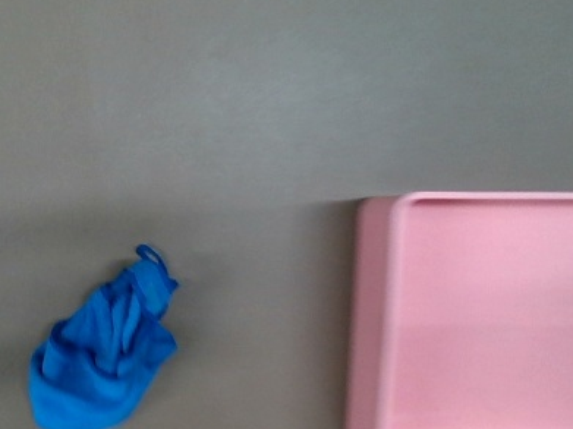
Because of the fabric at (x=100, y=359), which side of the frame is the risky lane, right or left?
left
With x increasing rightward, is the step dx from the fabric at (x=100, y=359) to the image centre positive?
yes
